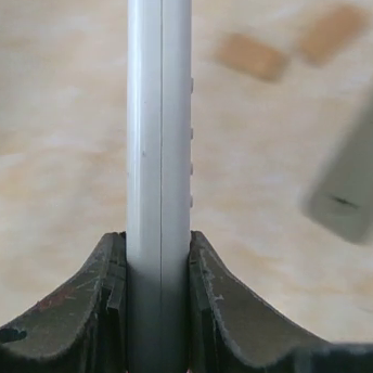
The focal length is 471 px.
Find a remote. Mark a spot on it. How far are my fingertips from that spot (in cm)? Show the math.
Where the fingertips would meet: at (157, 240), depth ≈ 14.9 cm
Remote: at (159, 75), depth ≈ 11.7 cm
Ahead = object depth − fingertip depth = 11.7 − 14.9 = -3.2 cm
Right of the fingertips ≈ 0.1 cm
Down from the fingertips ≈ -4.5 cm
Distance = √(ahead² + right² + down²) = √((-3.2)² + 0.1² + (-4.5)²) = 5.5 cm
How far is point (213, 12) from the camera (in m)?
0.41
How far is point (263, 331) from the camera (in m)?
0.07
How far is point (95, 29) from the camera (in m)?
0.46
